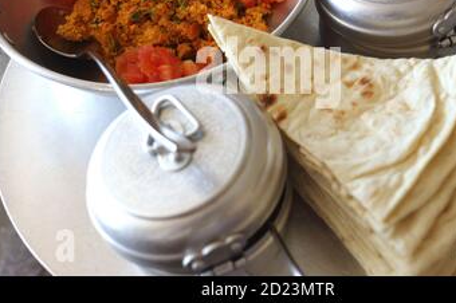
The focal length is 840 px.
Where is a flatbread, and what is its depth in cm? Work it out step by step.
Position in the image: (362, 117)
Opposite edges: (209, 28), (440, 146)
Span in the image = sqrt((440 - 209)^2 + (146 - 28)^2) = 259 px
Physical span ≈ 14.8 cm
Distance from the camera = focal length * physical span / span in the image = 840 * 14.8 / 259 = 48.0 cm
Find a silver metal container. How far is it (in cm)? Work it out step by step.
Position in the image: (193, 189)
Opposite edges: (89, 168), (287, 208)
Span in the image = sqrt((287 - 89)^2 + (208 - 168)^2) = 202 px
Physical span ≈ 11.0 cm
Distance from the camera = focal length * physical span / span in the image = 840 * 11.0 / 202 = 45.7 cm
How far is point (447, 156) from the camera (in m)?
0.461
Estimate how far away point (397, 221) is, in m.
0.447
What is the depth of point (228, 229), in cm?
44.9
